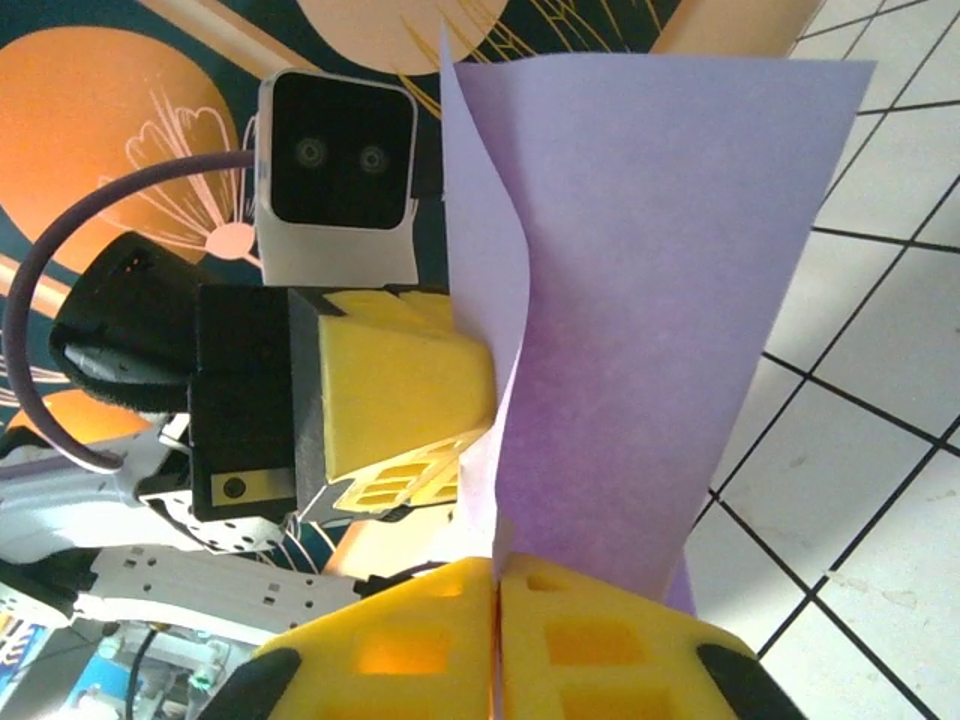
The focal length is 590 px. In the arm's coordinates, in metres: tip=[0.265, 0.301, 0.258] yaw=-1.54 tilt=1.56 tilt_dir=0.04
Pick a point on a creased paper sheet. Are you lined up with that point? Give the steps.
Creased paper sheet: pixel (635, 195)
Spot straight below the gripper: below the picture
Error right in the picture ≈ 0.058 m
Error up in the picture ≈ 0.023 m
Picture right, in the arm's axes = (cos(yaw), sin(yaw)) = (cos(-1.54), sin(-1.54)) = (0.031, -1.000)
Picture up, in the arm's axes = (-sin(yaw), cos(yaw)) = (1.000, 0.031)
Move = error right × picture right + error up × picture up = 0.058 × (0.031, -1.000) + 0.023 × (1.000, 0.031) = (0.025, -0.057) m
Target = tip + move = (0.265, 0.301) + (0.025, -0.057) = (0.290, 0.244) m
Distance to move = √(0.025² + (-0.057)²) = 0.062 m
Lined up (within 0.02 m)? 0.062 ≥ 0.02, so no
